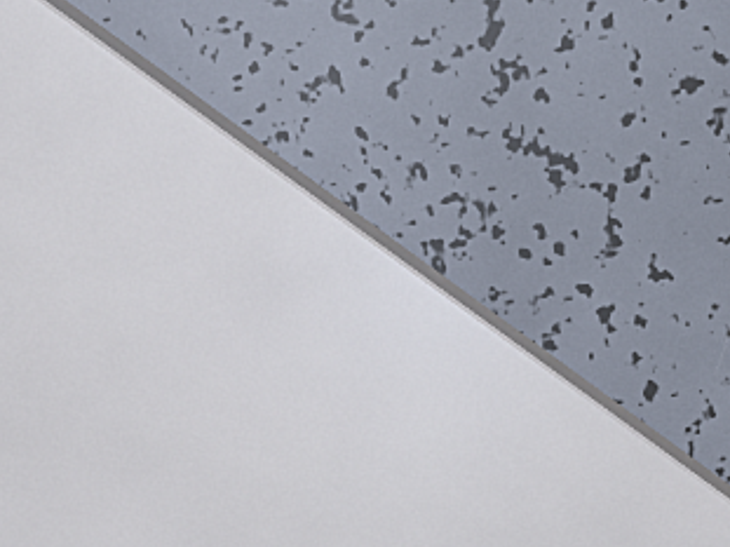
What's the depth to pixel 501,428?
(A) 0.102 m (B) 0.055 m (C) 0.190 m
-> (C) 0.190 m
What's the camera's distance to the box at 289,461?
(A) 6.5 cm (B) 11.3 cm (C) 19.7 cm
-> (C) 19.7 cm
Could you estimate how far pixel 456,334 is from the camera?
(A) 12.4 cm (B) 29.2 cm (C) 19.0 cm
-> (C) 19.0 cm
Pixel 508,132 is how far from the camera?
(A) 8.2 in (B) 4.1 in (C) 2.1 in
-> (A) 8.2 in
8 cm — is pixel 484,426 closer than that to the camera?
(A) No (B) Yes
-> (A) No
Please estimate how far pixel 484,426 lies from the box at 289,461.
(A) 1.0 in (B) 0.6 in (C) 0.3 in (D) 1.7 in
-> (D) 1.7 in
